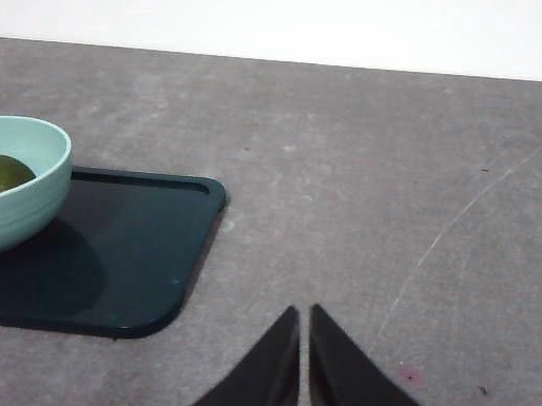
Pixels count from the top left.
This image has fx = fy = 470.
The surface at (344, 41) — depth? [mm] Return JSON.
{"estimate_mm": 650}
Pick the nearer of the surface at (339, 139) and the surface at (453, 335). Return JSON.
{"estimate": "surface at (453, 335)"}
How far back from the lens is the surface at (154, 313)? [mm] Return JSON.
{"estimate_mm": 267}
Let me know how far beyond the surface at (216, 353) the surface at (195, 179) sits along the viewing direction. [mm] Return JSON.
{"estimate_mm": 134}
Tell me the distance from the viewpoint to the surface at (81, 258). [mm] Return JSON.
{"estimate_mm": 309}
